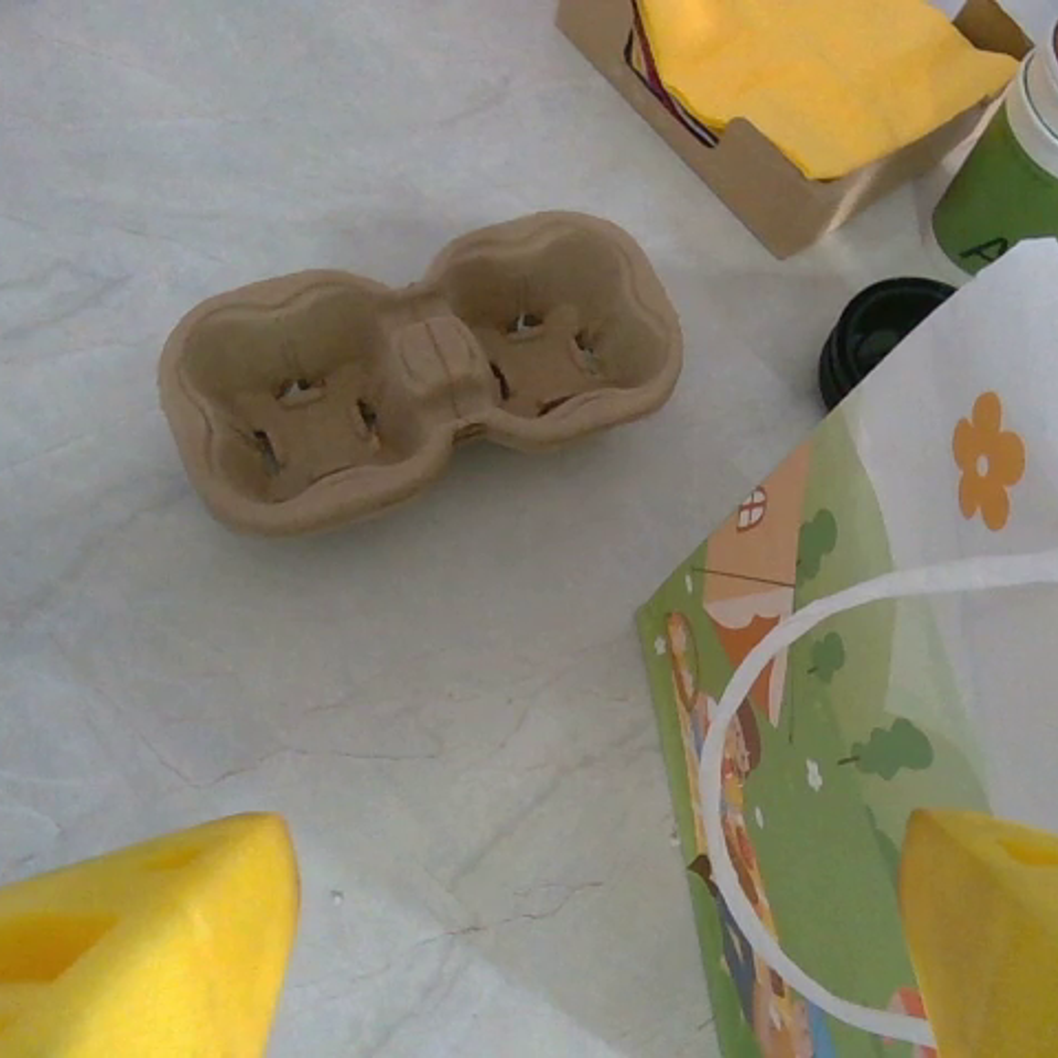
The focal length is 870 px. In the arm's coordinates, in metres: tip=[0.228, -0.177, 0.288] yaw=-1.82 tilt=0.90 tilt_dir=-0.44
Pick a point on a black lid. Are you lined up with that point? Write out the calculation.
Black lid: pixel (889, 309)
Going straight down, the gripper lands at: (430, 903)
Error right in the picture ≈ 0.208 m
Error up in the picture ≈ 0.278 m
Picture right, in the arm's axes = (cos(yaw), sin(yaw)) = (cos(-1.82), sin(-1.82)) = (-0.247, -0.969)
Picture up, in the arm's axes = (-sin(yaw), cos(yaw)) = (0.969, -0.247)
Move = error right · picture right + error up · picture up = 0.208 · (-0.247, -0.969) + 0.278 · (0.969, -0.247) = (0.218, -0.270) m
New position = tip + move = (0.228, -0.177) + (0.218, -0.270) = (0.446, -0.447) m
Length of the move = √(0.218² + (-0.270)²) = 0.347 m
Lined up (within 0.02 m)? 0.347 ≥ 0.02, so no
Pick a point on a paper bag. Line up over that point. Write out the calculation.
Paper bag: pixel (981, 673)
Going straight down, the gripper lands at: (430, 903)
Error right in the picture ≈ 0.088 m
Error up in the picture ≈ 0.037 m
Picture right, in the arm's axes = (cos(yaw), sin(yaw)) = (cos(-1.82), sin(-1.82)) = (-0.247, -0.969)
Picture up, in the arm's axes = (-sin(yaw), cos(yaw)) = (0.969, -0.247)
Move = error right · picture right + error up · picture up = 0.088 · (-0.247, -0.969) + 0.037 · (0.969, -0.247) = (0.014, -0.094) m
New position = tip + move = (0.228, -0.177) + (0.014, -0.094) = (0.242, -0.271) m
Length of the move = √(0.014² + (-0.094)²) = 0.095 m
Lined up before the move (within 0.02 m)? 0.095 ≥ 0.02, so no
